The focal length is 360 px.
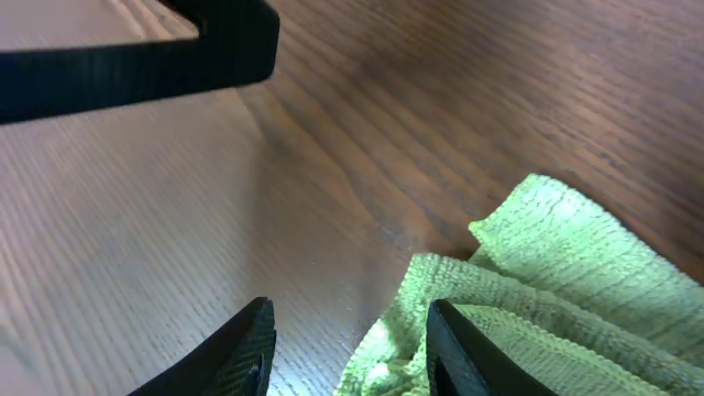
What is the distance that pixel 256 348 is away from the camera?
0.08 meters

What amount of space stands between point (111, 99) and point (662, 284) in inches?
6.89

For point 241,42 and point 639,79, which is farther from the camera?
point 639,79

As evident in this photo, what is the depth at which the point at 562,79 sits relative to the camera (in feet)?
0.57

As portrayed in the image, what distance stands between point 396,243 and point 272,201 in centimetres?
7.1

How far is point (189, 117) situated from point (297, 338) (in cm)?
15.1

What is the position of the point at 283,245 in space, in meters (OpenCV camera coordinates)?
(-0.034, 0.026, 0.185)

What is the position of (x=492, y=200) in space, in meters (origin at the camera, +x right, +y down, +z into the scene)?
(0.067, 0.002, 0.166)

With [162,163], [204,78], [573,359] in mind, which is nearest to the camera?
[204,78]

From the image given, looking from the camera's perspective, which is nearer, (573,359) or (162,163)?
(573,359)

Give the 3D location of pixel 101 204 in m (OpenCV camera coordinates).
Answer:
(-0.155, 0.005, 0.222)

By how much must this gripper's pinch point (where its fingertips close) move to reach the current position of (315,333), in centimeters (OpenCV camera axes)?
(-1.6, 3.0, 7.3)

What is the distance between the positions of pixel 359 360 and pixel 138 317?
13.2 cm

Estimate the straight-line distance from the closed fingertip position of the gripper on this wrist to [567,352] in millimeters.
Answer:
74

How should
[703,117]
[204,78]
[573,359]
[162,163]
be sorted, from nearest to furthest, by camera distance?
[204,78] < [573,359] < [703,117] < [162,163]

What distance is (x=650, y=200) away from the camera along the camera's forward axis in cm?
15.0

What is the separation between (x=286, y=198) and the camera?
7.56 inches

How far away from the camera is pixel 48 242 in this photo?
0.22m

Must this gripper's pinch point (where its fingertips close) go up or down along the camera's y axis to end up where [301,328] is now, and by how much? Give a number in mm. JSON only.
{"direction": "down", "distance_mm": 28}

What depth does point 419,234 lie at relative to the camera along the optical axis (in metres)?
0.17

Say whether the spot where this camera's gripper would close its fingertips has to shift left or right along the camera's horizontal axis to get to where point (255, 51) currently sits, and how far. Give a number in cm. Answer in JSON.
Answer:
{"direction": "left", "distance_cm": 1.9}

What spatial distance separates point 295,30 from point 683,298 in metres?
0.23

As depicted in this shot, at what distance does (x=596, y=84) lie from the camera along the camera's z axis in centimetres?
17.0

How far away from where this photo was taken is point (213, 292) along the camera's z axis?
18.6 centimetres

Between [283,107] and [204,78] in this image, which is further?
[283,107]

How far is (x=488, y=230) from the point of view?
0.14 meters

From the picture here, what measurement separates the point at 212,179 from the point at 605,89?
20.9cm
